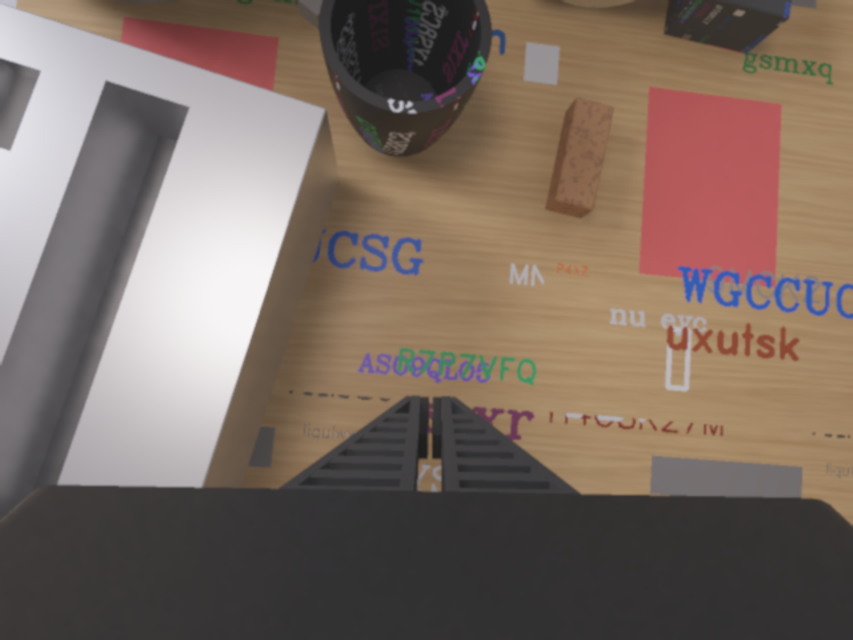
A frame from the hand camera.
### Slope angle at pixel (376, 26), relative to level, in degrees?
82

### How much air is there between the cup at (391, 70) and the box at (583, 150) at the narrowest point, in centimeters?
5.6

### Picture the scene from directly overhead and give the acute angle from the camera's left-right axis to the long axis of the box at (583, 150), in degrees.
77

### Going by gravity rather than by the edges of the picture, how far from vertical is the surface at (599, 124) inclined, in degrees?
90

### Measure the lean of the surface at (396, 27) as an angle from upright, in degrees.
9

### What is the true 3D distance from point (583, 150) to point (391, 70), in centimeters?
10.5

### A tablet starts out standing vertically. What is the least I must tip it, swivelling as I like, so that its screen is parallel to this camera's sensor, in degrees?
83

